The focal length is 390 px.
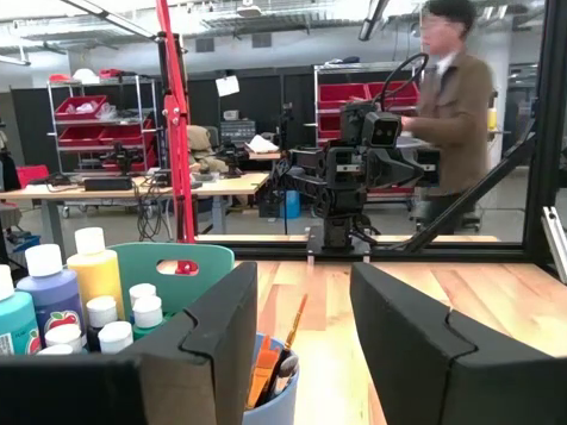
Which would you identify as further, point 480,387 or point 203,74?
point 203,74

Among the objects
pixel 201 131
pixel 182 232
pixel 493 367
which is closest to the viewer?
pixel 493 367

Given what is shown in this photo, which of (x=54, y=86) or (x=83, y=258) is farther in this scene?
(x=54, y=86)

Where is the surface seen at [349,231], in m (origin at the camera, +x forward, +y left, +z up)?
(0.786, -0.133, -0.038)

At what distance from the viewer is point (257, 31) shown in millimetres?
4961

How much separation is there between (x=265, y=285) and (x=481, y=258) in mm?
418

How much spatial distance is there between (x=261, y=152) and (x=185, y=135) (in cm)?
388.3

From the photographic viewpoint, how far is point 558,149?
678 mm

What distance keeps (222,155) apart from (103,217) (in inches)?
94.19

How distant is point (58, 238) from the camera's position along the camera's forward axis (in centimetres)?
265.5

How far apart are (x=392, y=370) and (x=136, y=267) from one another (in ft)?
1.578

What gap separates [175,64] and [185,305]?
327mm

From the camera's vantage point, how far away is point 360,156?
60.8cm

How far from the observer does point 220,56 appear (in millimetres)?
5015

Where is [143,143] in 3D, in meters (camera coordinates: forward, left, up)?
(4.732, 1.742, 0.858)

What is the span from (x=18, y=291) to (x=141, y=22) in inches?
207.87

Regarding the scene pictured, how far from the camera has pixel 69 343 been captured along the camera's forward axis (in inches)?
12.36

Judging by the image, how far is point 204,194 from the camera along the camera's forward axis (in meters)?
2.138

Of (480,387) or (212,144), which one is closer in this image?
(480,387)

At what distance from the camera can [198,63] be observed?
5.039 metres

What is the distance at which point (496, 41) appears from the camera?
4551 mm

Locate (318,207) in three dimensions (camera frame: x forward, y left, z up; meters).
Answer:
(0.769, -0.069, 0.009)

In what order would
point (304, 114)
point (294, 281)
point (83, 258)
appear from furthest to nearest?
1. point (304, 114)
2. point (294, 281)
3. point (83, 258)
